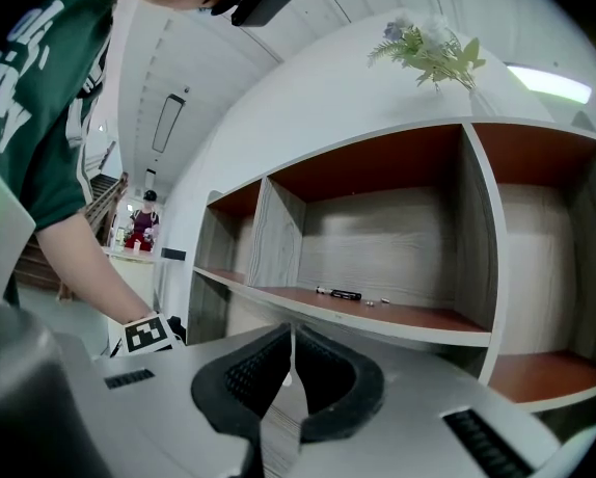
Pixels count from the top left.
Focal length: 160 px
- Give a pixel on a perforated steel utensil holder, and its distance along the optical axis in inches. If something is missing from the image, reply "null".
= null
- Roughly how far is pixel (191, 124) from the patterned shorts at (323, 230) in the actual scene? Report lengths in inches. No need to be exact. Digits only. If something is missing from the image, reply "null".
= null
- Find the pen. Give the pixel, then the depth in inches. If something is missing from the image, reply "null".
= (347, 295), 10 inches
